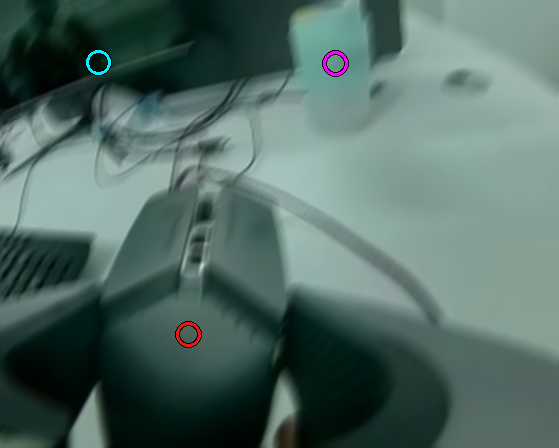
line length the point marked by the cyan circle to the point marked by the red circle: 418 millimetres.
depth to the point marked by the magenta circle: 246 millimetres.
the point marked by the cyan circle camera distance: 301 millimetres.
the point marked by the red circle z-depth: 76 millimetres.
